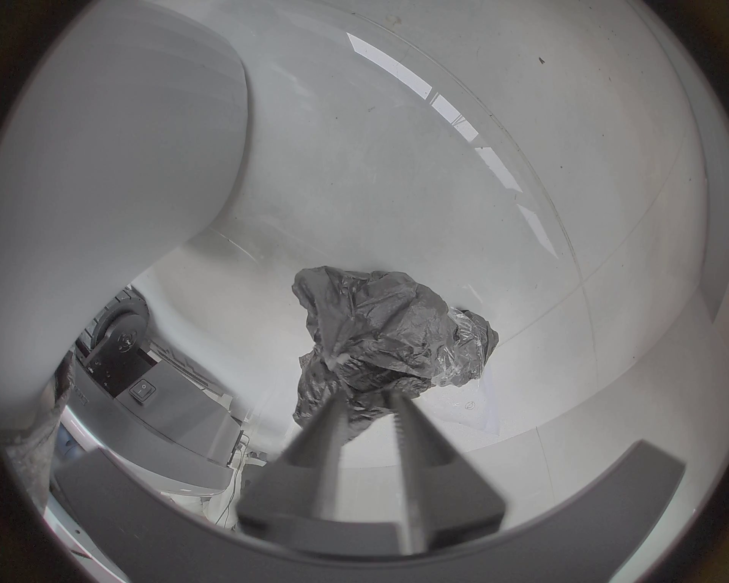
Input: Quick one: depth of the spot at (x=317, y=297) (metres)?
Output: Roughly 0.089 m.
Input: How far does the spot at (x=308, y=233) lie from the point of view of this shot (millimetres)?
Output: Roughly 146 mm.
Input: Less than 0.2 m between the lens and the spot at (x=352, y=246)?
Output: Yep.
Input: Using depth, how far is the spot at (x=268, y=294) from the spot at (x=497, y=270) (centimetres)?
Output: Roughly 20.9 cm.
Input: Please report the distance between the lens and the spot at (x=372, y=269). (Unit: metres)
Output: Roughly 0.157 m.
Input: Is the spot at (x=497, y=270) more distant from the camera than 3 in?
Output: Yep.
